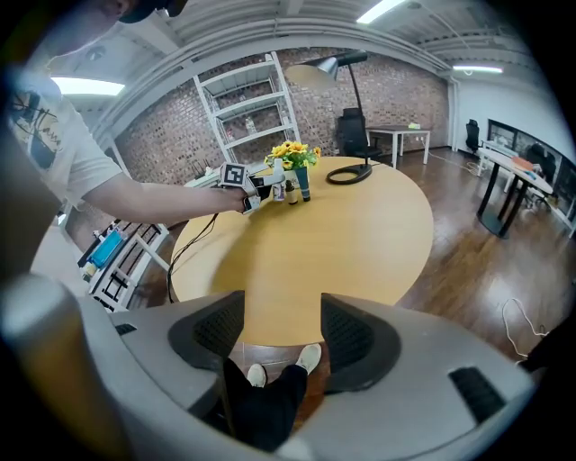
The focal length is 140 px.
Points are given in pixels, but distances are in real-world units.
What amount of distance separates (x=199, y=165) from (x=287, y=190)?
8.167ft

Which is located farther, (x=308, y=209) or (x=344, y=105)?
(x=344, y=105)

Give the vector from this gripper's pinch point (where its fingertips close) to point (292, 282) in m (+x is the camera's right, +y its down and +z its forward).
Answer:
(0.022, 0.052, 0.130)

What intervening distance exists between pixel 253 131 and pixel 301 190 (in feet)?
5.509

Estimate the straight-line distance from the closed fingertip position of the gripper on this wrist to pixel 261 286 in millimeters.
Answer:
160

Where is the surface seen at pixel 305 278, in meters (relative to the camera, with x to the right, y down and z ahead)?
(0.038, 0.098, 0.236)

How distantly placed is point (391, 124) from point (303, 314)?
12.584 feet

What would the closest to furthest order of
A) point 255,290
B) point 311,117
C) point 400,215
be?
point 255,290
point 400,215
point 311,117

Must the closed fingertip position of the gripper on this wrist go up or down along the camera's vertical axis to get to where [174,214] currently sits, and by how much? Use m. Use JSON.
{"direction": "up", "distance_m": 0.075}

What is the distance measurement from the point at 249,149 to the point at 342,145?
5.760ft

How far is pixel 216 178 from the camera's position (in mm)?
1619

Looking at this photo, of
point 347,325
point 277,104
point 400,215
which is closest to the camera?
point 347,325

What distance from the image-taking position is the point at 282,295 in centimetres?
22.2

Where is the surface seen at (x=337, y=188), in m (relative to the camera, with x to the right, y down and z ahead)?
(0.189, -0.129, 0.455)

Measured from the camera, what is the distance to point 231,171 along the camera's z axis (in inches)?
13.64

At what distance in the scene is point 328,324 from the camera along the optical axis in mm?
78

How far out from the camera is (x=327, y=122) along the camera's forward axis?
204.6 cm

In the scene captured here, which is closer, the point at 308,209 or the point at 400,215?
the point at 400,215

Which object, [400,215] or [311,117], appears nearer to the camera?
[400,215]

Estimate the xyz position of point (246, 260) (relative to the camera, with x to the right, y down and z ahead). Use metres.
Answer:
(-0.091, 0.085, 0.311)

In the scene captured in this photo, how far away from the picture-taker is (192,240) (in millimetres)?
452

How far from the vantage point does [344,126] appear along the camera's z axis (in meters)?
1.808

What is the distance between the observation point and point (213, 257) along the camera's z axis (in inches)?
13.79

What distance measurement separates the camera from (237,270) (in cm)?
29.5

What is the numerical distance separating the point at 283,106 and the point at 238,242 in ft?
8.045

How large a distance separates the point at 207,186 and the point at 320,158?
1564 mm

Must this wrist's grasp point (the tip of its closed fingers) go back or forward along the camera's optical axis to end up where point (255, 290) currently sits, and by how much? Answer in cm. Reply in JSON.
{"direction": "forward", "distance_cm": 13.7}
